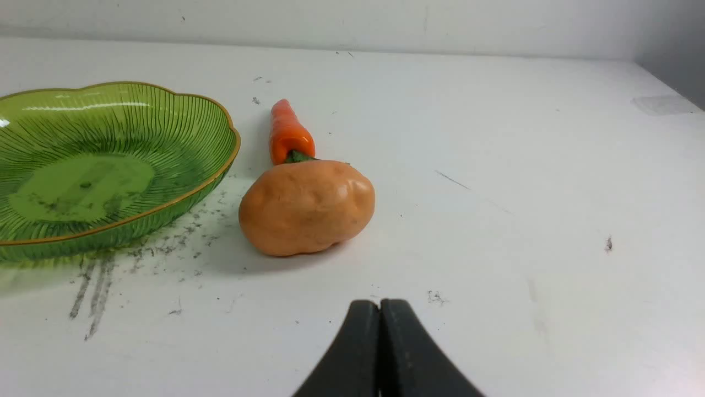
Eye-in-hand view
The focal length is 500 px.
Range to the spot at pixel (x=348, y=344)?
A. 6.6 inches
B. 11.9 inches
C. 3.6 inches
C
So how far is the spot at pixel (x=481, y=255) from the spot at pixel (x=674, y=193)?
A. 8.5 inches
B. 16.7 inches
A
Is the spot at pixel (x=111, y=41) in front of the spot at pixel (x=417, y=283), as seen from the camera?
A. Yes
B. No
B
Which is nearest the camera out of the spot at pixel (x=481, y=255) and the spot at pixel (x=674, y=193)?
A. the spot at pixel (x=674, y=193)
B. the spot at pixel (x=481, y=255)
B
What's the depth of the spot at pixel (x=462, y=30) in this frame?
A. 7.3 inches
B. 28.1 inches
C. 14.4 inches
B
the depth at the spot at pixel (x=291, y=356)?
A. 11.3 inches
B. 6.5 inches
C. 2.2 inches
D. 3.7 inches
A
distance from the spot at pixel (x=417, y=283) to the spot at pixel (x=348, y=344)?
A. 17.4 inches
B. 30.6 inches
C. 5.6 inches
D. 9.9 inches
D
What's the 3D distance the spot at pixel (x=462, y=30) to the spot at pixel (x=291, y=356)?
A. 11.7 inches
B. 6.1 inches
C. 22.6 inches
C
